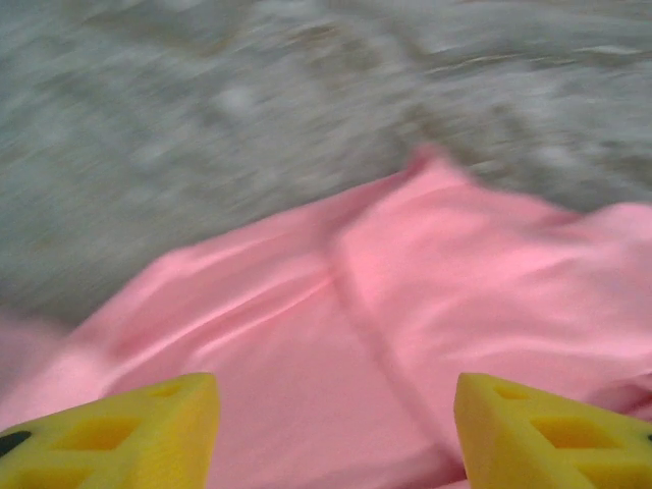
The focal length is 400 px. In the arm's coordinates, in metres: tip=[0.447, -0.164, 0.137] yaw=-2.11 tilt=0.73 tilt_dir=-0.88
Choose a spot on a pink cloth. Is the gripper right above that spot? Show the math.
Pink cloth: pixel (336, 315)
Spot straight below the gripper: (270, 366)
Error right in the image ≈ 0.033 m
Error up in the image ≈ 0.026 m
Image right, in the arm's axes = (cos(yaw), sin(yaw)) = (cos(-2.11), sin(-2.11)) = (-0.513, -0.858)
Image up, in the arm's axes = (-sin(yaw), cos(yaw)) = (0.858, -0.513)
Move = error right × image right + error up × image up = 0.033 × (-0.513, -0.858) + 0.026 × (0.858, -0.513) = (0.005, -0.042) m
Goal = tip + move = (0.447, -0.164) + (0.005, -0.042) = (0.452, -0.206) m
Distance to move = √(0.005² + (-0.042)²) = 0.042 m
Lined up (within 0.02 m)? 0.042 ≥ 0.02, so no
